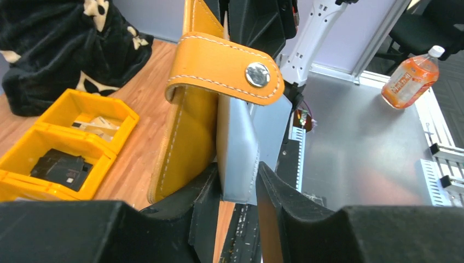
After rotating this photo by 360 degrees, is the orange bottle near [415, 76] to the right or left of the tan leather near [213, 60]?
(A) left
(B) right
B
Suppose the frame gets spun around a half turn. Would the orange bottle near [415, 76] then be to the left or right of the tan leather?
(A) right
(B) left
B
